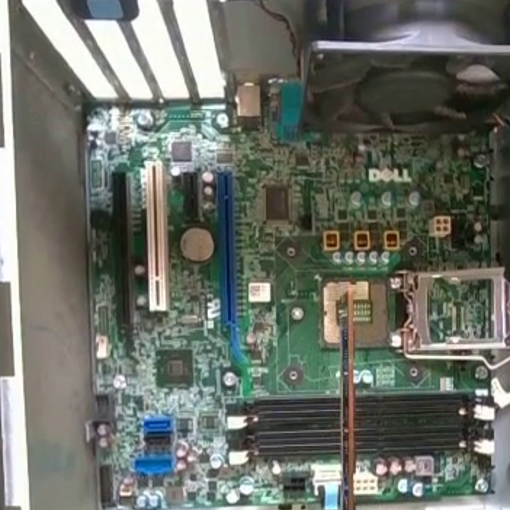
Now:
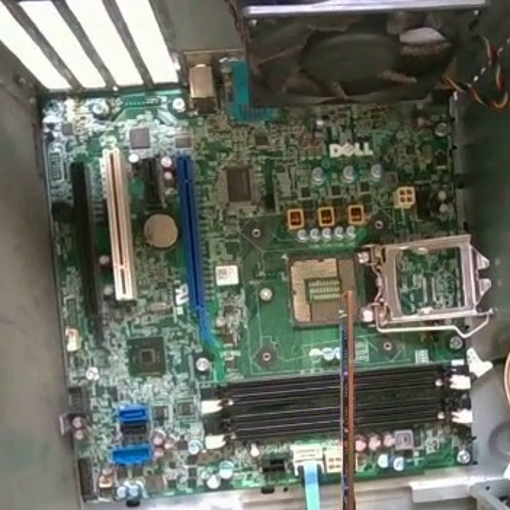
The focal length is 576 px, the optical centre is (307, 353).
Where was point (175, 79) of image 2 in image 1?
[221, 94]
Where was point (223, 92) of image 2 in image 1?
[267, 110]
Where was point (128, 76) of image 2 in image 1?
[175, 89]
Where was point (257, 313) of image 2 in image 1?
[287, 331]
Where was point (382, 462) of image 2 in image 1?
[402, 487]
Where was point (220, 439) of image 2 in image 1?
[243, 455]
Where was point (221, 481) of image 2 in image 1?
[240, 496]
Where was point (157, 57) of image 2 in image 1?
[208, 74]
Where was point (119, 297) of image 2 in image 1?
[153, 308]
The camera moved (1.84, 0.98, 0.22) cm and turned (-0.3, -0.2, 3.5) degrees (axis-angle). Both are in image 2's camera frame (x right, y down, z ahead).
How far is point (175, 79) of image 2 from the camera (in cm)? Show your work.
Match in image 1: (221, 94)
Lens distortion: small
Without the rotation = (221, 94) rotated by (0.3, 0.2, -3.5) degrees = (207, 96)
Disparity in x = 207 - 175 = 32 px
Pixels from centre = 207 - 307 = -100 px
Depth = (focal length · move right - pixels from centre · move ahead) / disparity = (576 · 1.84 - (-100) · 0.22) / 32 = (1059.84 - (-22)) / 32 = 1081.84 / 32 = 33.8 cm
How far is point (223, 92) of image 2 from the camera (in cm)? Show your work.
Match in image 1: (267, 110)
Lens distortion: small
Without the rotation = (267, 110) rotated by (0.3, 0.2, -3.5) degrees = (254, 109)
Disparity in x = 254 - 223 = 31 px
Pixels from centre = 254 - 307 = -53 px
Depth = (focal length · move right - pixels from centre · move ahead) / disparity = (576 · 1.84 - (-53) · 0.22) / 31 = (1059.84 - (-11.66)) / 31 = 1071.5 / 31 = 34.6 cm
